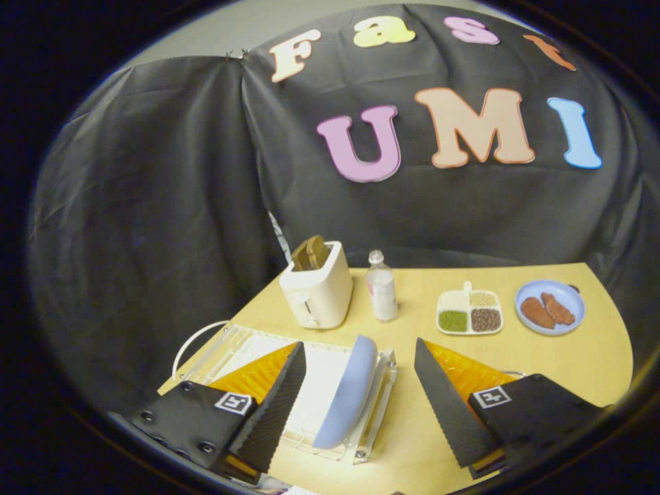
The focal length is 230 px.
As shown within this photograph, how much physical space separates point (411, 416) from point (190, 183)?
95.2 cm

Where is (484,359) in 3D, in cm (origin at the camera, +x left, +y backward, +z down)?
(-28.5, -30.2, 24.5)

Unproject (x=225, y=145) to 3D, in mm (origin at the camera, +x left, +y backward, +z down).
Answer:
(437, -755, -470)

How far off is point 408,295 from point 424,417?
39.4 centimetres

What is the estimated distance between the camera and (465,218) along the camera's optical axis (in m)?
0.633

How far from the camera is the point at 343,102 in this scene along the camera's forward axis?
636 mm

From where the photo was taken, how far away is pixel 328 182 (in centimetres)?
82.3

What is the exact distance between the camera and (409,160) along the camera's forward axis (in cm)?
64.0

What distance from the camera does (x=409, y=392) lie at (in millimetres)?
297

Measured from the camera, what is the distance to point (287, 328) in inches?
22.60

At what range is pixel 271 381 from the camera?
3.64 inches

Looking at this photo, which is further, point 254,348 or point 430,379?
point 254,348

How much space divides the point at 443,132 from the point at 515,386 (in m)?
0.725

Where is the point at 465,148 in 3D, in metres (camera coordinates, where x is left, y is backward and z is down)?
(-0.389, -0.525, -0.352)

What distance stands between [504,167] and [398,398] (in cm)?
73.6

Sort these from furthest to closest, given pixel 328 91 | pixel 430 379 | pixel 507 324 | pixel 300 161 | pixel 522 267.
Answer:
pixel 300 161, pixel 328 91, pixel 522 267, pixel 507 324, pixel 430 379

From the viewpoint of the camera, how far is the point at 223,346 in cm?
53.4

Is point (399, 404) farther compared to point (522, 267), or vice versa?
point (522, 267)

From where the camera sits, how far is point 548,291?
14.43 inches

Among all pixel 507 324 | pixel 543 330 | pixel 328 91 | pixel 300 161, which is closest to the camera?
pixel 543 330

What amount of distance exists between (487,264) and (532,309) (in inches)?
13.12

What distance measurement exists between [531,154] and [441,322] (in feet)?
2.054

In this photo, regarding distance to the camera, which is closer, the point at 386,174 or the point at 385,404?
the point at 385,404
